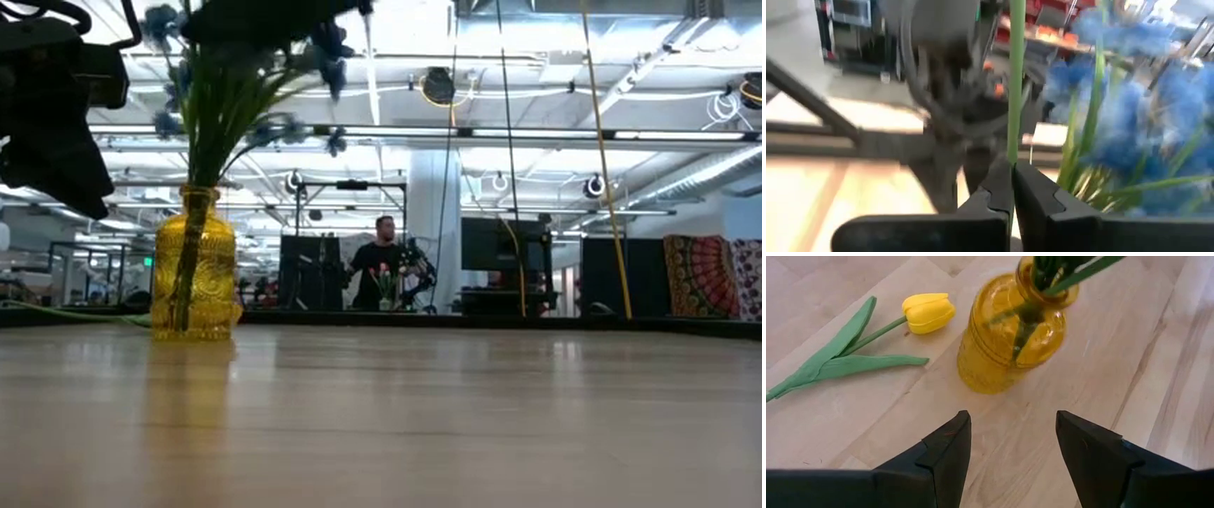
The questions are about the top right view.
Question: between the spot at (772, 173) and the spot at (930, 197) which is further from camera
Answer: spot at (772, 173)

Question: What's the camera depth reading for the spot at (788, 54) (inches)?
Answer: 89.7

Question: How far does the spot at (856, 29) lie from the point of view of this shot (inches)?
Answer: 84.1

